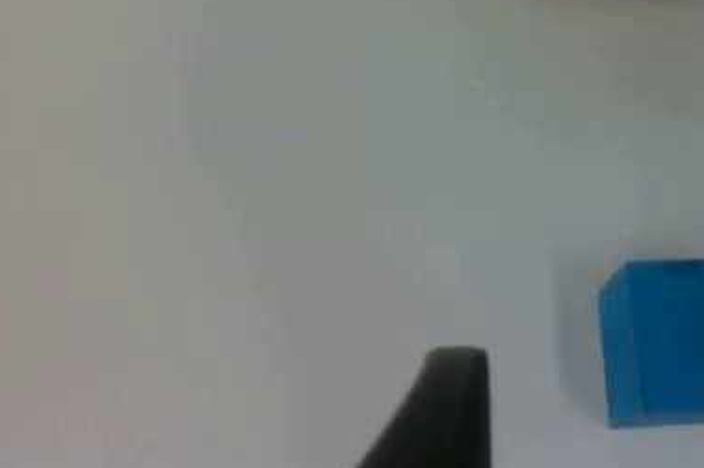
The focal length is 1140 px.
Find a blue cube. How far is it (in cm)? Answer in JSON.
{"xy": [690, 327], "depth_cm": 36.7}
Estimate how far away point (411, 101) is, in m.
0.435
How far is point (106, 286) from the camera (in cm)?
39.4
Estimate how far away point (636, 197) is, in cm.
43.2
